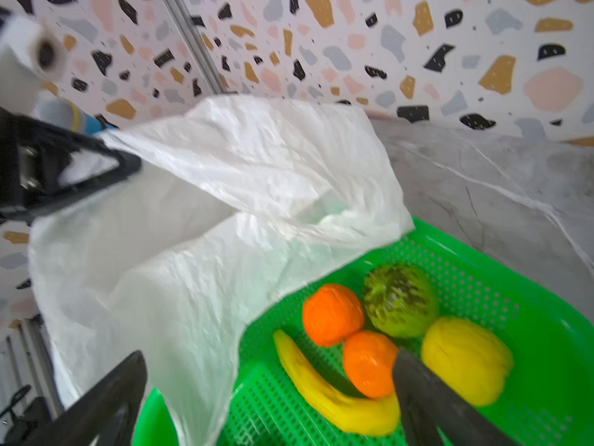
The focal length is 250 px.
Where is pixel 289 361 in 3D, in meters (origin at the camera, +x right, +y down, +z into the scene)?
(-0.011, 0.155, 0.301)

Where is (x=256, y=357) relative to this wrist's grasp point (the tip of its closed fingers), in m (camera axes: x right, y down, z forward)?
(-0.044, 0.119, 0.237)

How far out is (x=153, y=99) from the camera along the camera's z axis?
0.595 m

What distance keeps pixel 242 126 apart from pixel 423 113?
41.4 cm

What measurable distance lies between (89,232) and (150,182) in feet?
0.195

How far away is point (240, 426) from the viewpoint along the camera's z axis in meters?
0.306

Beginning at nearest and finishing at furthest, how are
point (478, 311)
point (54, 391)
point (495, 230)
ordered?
point (478, 311)
point (495, 230)
point (54, 391)

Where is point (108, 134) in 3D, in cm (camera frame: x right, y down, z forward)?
(-14.6, -6.4, 17.6)

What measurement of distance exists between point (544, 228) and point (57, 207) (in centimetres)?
51.0

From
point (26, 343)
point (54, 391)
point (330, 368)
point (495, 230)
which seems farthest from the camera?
point (26, 343)

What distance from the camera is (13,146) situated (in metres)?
0.146

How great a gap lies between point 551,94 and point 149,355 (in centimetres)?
56.4

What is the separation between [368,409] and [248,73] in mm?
680

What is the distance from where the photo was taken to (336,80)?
1.728ft

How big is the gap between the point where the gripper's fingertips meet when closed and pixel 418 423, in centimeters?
5.2

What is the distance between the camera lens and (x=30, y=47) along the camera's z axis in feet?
0.520

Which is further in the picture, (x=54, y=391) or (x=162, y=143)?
(x=54, y=391)

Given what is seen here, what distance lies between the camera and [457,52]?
1.294ft

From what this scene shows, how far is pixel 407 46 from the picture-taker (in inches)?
16.48

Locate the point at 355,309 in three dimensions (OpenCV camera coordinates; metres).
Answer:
(0.063, 0.091, 0.289)

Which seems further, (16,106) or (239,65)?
(239,65)

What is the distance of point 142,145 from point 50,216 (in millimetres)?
86

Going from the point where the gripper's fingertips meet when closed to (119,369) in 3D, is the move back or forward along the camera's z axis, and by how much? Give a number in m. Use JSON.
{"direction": "back", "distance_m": 0.019}

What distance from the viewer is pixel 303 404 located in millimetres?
302

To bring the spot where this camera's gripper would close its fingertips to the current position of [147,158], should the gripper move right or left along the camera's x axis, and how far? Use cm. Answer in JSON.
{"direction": "left", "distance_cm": 10.2}

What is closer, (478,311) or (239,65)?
(478,311)

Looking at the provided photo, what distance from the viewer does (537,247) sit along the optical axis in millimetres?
335
